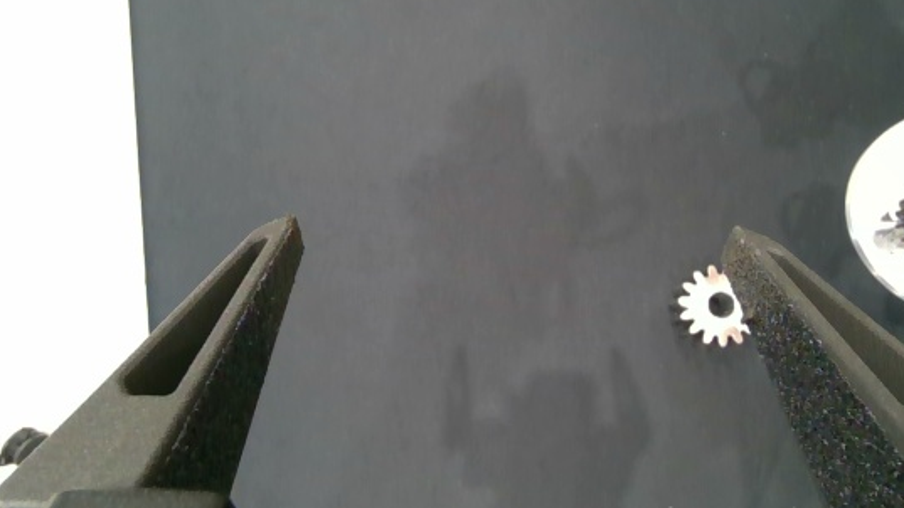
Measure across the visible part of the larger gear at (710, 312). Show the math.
Real size ≈ 4.7 cm
Endpoints: (694, 276), (725, 345)
Size in the image = √((725 - 694)² + (345 - 276)²) = 76 px
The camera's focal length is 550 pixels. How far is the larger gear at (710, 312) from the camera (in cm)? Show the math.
Distance = focal length × real size / size in the image = 550 × 4.7 / 76 = 34.0 cm
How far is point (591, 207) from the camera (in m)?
0.390
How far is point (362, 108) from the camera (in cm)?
42.9
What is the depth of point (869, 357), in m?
0.089
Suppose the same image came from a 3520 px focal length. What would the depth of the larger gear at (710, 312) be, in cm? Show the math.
Distance = focal length × real size / size in the image = 3520 × 4.7 / 76 = 217.7 cm
